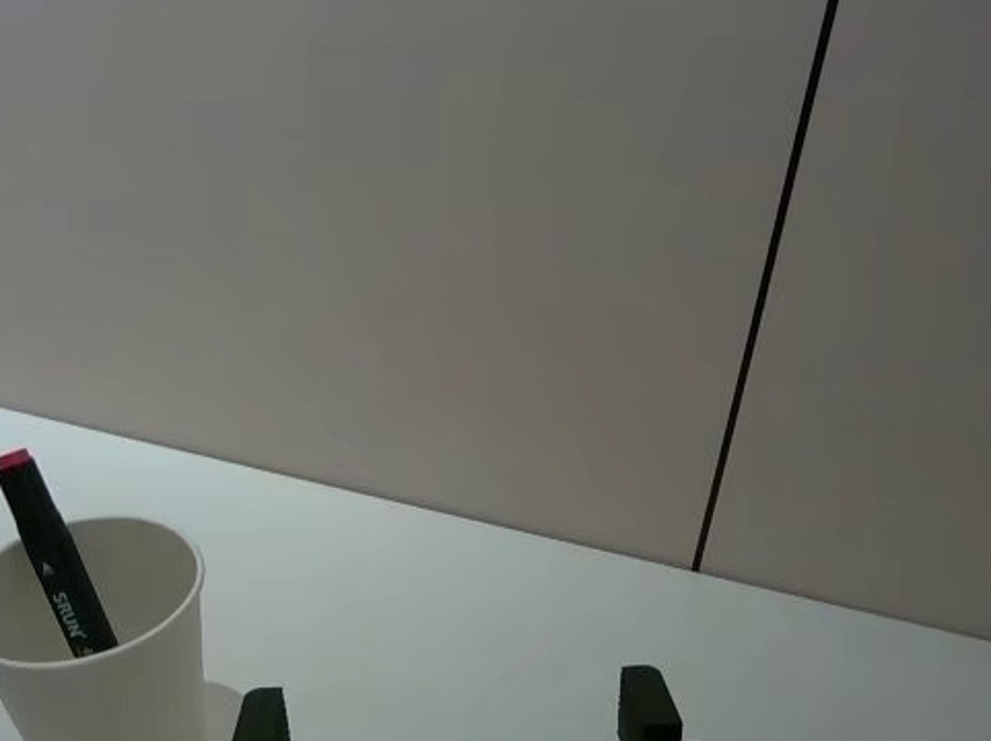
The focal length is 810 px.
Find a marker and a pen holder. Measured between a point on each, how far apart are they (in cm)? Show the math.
Marker: pixel (48, 540), depth ≈ 31.9 cm
Pen holder: pixel (112, 721), depth ≈ 29.3 cm
Gap across the image ≈ 7.3 cm
Depth gap = 31.9 - 29.3 = 2.6 cm
Distance = sqrt(gap across the image^2 + depth gap^2) = sqrt(7.3^2 + 2.6^2) = 7.7 cm
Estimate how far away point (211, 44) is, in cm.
43.7
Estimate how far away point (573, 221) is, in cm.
41.4
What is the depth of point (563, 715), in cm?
40.6
